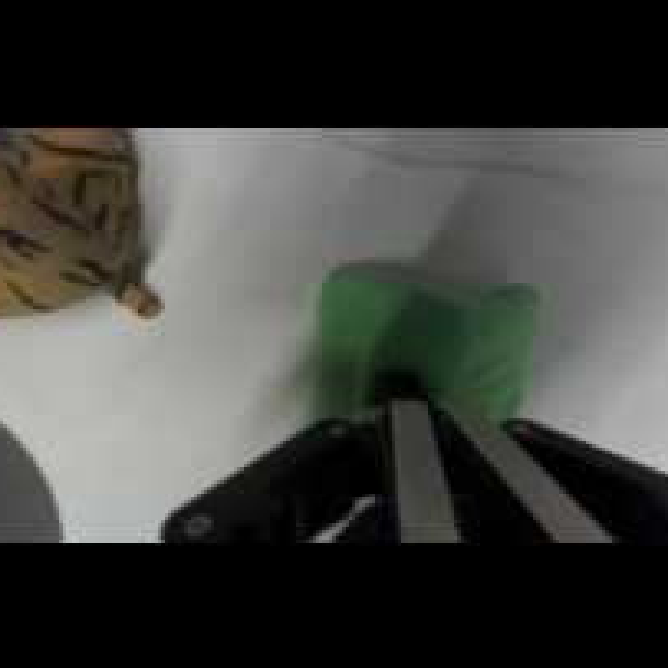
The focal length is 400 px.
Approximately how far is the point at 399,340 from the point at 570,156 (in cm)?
11.9

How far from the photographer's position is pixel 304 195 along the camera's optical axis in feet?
0.579

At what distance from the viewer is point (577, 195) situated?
185mm

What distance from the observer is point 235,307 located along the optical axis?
0.600 ft

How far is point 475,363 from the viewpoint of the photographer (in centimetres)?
15.5

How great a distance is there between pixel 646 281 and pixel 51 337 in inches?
11.08

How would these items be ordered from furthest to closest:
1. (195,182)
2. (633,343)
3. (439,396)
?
(633,343) → (195,182) → (439,396)

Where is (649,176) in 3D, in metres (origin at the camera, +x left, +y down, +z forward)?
(-0.144, -0.072, 0.186)

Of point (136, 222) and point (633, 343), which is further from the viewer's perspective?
point (633, 343)

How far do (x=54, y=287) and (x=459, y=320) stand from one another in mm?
140

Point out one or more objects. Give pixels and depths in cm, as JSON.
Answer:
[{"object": "white table", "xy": [235, 396], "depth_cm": 19.1}, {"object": "tiger-striped toy", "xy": [44, 222], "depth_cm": 10.9}, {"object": "green triangle", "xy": [432, 337], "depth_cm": 14.8}]

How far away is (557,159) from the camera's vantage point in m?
0.182

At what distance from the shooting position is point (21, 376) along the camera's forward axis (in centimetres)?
18.1

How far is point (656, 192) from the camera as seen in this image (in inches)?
7.39

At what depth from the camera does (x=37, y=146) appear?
0.142m

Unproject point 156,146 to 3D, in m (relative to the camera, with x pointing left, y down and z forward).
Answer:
(0.075, -0.080, 0.168)

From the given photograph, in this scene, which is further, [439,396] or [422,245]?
[422,245]

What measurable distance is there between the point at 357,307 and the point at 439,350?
35mm
